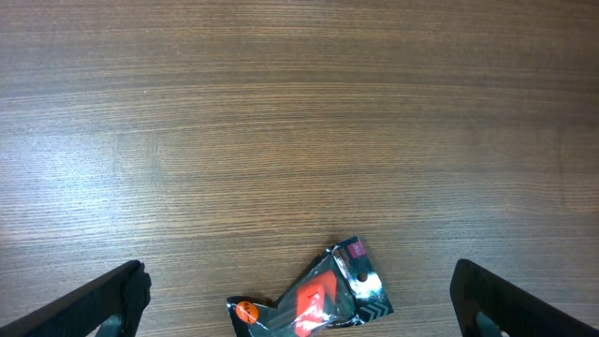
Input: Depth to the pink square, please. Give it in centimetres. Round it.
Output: 29 centimetres
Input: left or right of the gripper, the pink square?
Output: right
